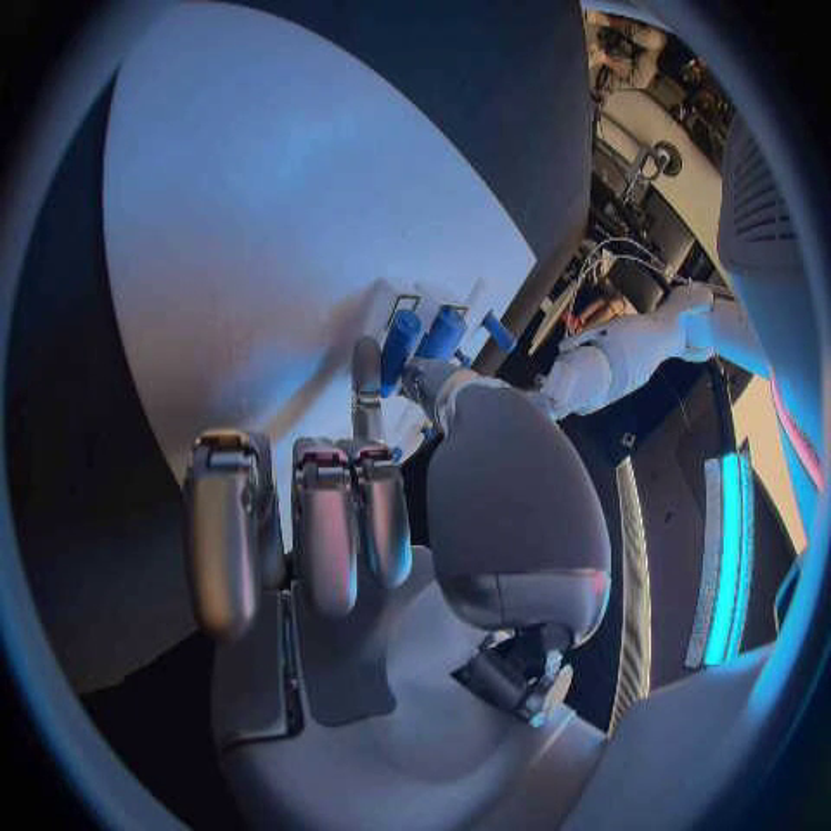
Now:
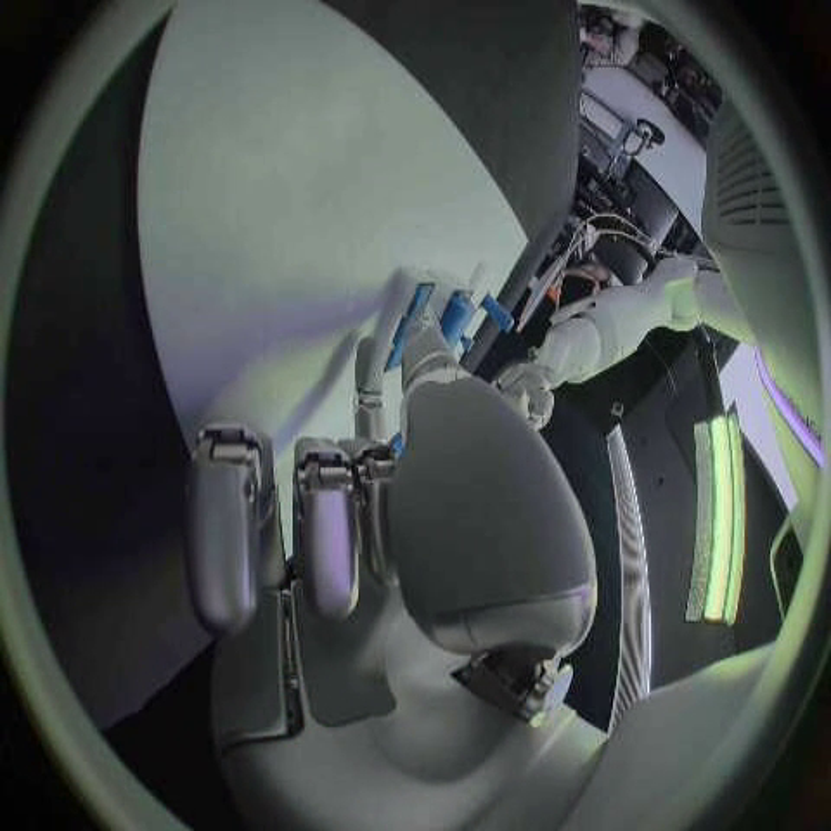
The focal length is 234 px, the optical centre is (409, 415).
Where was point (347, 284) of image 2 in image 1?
[325, 295]
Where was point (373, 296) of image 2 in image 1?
[355, 307]
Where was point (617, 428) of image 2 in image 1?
[627, 459]
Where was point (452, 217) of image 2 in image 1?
[445, 231]
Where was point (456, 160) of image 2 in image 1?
[445, 171]
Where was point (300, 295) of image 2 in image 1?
[275, 304]
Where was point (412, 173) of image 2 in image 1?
[394, 184]
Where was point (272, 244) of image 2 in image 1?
[244, 256]
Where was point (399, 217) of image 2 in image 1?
[380, 229]
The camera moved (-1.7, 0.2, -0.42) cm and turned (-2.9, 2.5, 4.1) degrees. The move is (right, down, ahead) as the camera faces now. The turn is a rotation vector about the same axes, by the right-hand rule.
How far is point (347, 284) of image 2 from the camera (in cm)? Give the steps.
Same point in image 1: (325, 295)
Lens distortion: too large to triangulate
Estimated depth ≈ 9.7 cm
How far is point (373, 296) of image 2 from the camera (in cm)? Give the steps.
Same point in image 1: (355, 307)
Lens distortion: too large to triangulate
Estimated depth ≈ 11.6 cm
